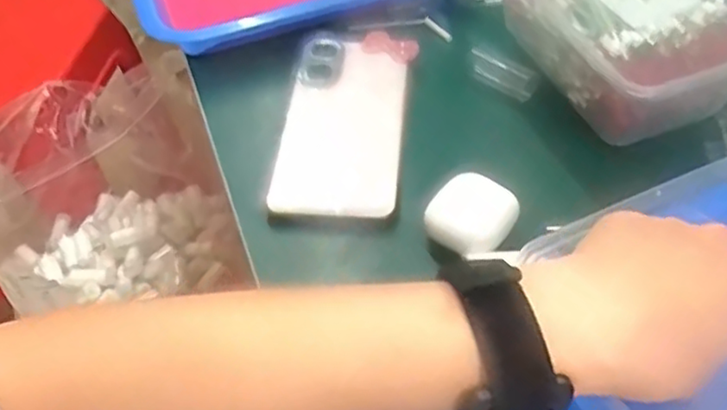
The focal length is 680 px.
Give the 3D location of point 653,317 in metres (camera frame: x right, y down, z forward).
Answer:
(0.099, 0.038, 0.230)

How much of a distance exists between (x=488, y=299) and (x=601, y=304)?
0.040 meters

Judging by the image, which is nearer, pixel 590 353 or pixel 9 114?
pixel 590 353

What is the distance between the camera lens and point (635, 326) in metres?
0.228

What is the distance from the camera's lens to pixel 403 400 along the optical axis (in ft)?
0.745

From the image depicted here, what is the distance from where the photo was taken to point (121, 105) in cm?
103.4

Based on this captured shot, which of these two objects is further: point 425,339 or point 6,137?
point 6,137

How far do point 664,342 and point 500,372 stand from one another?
0.061m

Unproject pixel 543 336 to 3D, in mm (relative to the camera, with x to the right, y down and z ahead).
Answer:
(58, 42, 219)

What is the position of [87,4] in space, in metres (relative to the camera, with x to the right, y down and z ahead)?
(-0.409, -0.296, 1.003)

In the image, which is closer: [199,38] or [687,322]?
[687,322]

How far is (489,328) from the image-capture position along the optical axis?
221mm

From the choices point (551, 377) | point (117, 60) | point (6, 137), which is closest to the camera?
point (551, 377)

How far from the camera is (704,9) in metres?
0.395

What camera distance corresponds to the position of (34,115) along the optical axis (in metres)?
0.876

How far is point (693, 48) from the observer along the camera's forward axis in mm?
382

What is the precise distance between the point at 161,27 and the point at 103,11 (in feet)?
2.011

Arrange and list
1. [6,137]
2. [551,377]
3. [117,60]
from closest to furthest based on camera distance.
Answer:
1. [551,377]
2. [6,137]
3. [117,60]

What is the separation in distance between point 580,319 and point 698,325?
0.046 m

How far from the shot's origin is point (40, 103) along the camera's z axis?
34.97 inches

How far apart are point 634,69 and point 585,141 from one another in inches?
3.04

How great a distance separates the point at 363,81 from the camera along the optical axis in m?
0.476

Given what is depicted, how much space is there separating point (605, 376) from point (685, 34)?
24.5 cm
